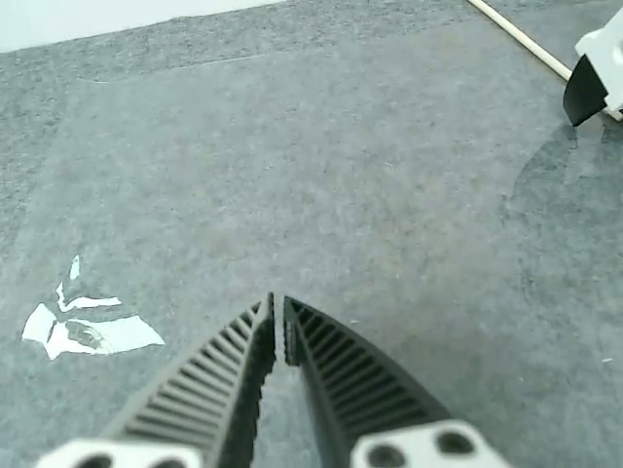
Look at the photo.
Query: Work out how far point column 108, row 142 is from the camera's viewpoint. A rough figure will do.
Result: About 25 centimetres from the camera.
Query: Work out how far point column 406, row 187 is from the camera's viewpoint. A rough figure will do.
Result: About 22 centimetres from the camera.
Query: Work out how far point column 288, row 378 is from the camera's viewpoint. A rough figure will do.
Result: About 18 centimetres from the camera.
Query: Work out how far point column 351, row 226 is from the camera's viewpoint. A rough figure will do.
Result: About 21 centimetres from the camera.
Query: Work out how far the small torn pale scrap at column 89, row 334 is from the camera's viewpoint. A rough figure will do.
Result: About 20 centimetres from the camera.
